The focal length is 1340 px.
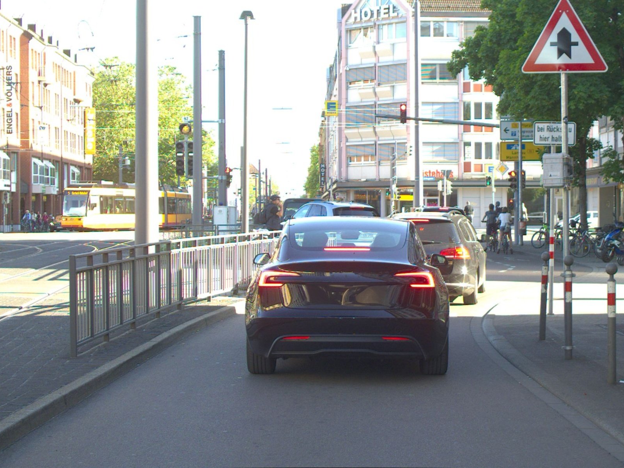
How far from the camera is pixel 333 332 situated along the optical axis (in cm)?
1134

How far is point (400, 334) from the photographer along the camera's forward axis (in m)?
11.3

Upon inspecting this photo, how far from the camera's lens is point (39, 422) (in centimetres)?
911

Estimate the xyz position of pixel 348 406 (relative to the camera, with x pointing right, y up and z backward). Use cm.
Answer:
(29, -134, -1044)

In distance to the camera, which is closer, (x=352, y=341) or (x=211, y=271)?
(x=352, y=341)

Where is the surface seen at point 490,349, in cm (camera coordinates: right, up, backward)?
(196, -127, -1471)

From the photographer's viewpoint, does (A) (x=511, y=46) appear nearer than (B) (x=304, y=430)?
No

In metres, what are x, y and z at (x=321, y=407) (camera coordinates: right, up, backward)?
(0.07, -1.33, -10.36)

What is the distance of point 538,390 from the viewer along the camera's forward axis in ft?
37.4

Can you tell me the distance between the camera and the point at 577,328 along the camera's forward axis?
16.5m

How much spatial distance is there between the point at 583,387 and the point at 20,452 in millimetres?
4987

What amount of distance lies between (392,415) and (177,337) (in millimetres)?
5024

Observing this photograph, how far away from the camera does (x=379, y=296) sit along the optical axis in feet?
37.2

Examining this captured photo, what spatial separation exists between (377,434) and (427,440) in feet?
1.49

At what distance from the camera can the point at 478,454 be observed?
27.4ft

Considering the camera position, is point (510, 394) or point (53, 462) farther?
point (510, 394)

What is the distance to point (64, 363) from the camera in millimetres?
12287

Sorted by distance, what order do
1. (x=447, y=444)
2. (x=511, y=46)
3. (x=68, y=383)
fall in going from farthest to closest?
1. (x=511, y=46)
2. (x=68, y=383)
3. (x=447, y=444)

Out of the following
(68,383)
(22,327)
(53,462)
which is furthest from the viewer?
(22,327)

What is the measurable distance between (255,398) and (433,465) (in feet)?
9.80

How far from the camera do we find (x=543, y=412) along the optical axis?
10.0 metres

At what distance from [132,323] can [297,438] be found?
5.89 meters

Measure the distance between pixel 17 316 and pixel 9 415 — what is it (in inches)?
352
